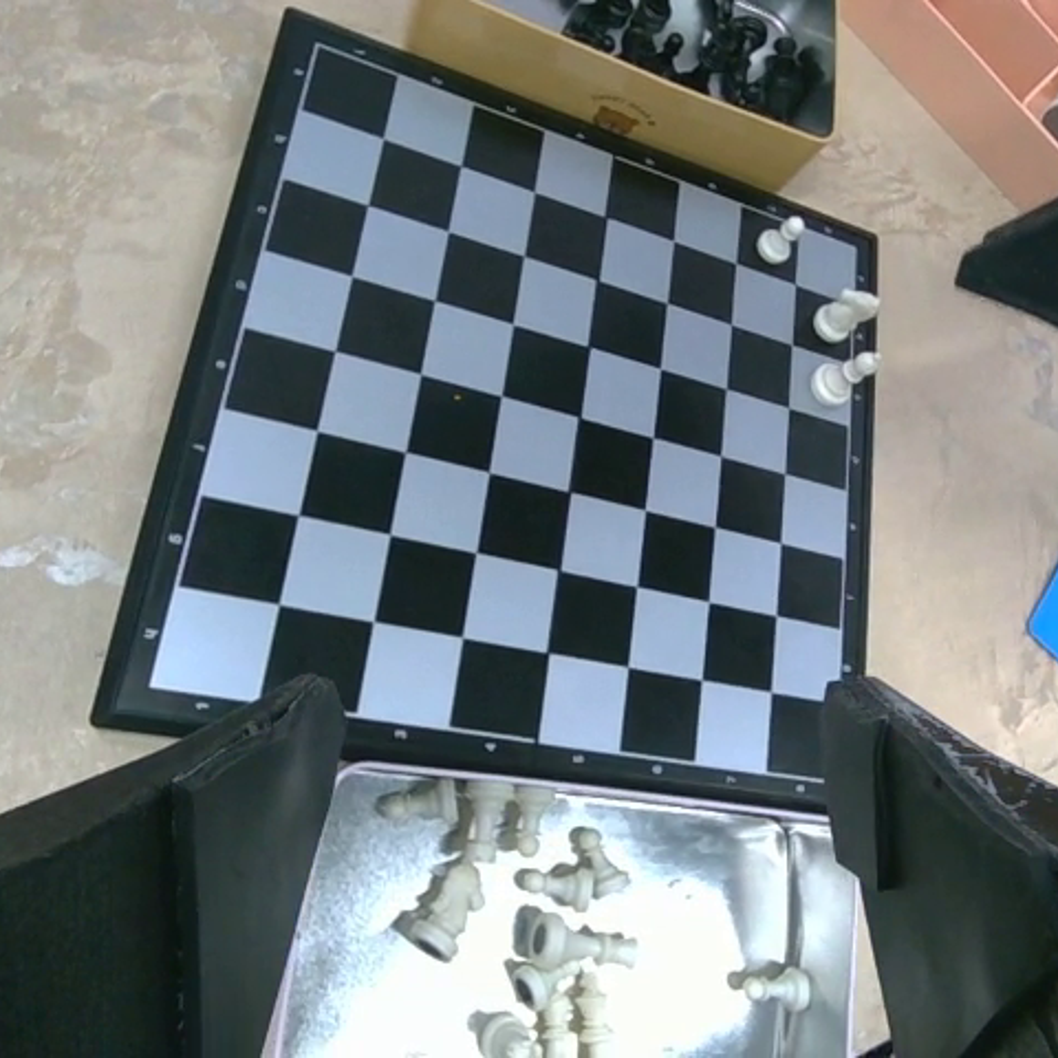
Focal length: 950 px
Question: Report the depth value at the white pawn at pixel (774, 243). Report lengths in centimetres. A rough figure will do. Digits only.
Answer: 43

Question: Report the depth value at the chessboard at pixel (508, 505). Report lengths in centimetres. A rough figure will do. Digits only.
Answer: 36

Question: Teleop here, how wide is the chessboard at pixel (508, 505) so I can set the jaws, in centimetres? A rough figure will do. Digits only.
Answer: 28

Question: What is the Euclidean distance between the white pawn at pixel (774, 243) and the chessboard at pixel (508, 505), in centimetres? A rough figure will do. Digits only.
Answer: 18

